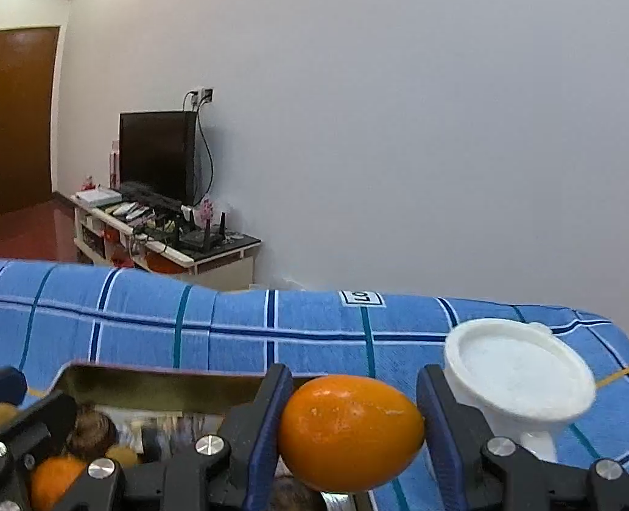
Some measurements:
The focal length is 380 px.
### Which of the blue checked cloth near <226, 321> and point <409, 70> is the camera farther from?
point <409, 70>

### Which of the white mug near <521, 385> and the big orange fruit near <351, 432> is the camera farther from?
the white mug

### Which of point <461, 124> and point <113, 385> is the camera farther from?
point <461, 124>

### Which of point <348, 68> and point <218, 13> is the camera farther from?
point <218, 13>

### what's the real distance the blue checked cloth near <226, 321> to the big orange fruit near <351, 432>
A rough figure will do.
22 cm

